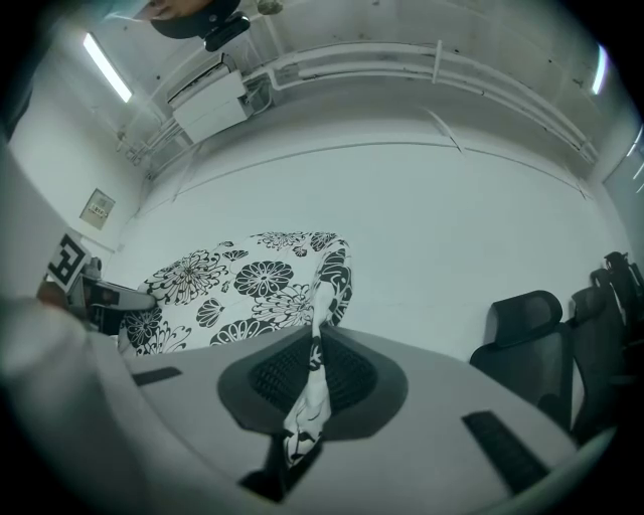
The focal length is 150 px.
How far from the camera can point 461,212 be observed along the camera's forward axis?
7.30 inches

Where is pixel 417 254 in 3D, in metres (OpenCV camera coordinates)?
(0.124, 0.002, 0.179)

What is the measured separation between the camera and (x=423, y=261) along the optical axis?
17.4 centimetres

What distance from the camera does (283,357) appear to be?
0.07m

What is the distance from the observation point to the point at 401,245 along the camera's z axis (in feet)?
0.61

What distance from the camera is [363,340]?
0.08 meters

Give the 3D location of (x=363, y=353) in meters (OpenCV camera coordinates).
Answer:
(0.022, 0.053, 0.070)

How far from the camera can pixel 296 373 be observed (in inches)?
3.20

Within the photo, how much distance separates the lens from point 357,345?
7.7 centimetres

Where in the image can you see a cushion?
(307,393)

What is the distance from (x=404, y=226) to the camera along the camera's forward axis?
0.646 ft
